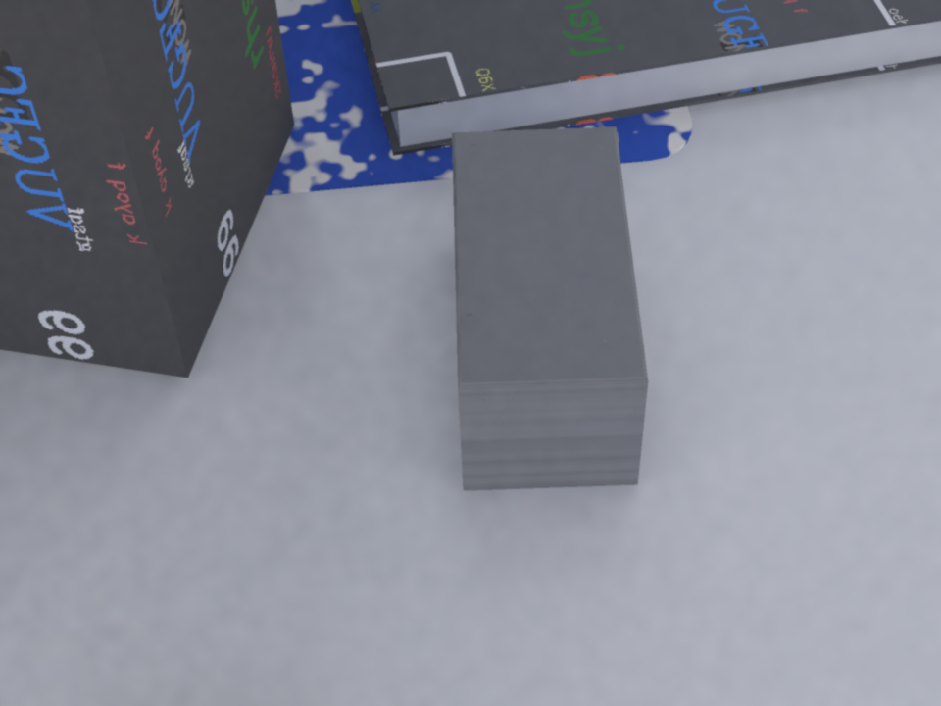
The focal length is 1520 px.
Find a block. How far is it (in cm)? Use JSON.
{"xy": [546, 312], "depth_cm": 26.5}
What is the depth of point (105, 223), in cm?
26.6
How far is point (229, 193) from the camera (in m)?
0.306
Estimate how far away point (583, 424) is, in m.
0.264
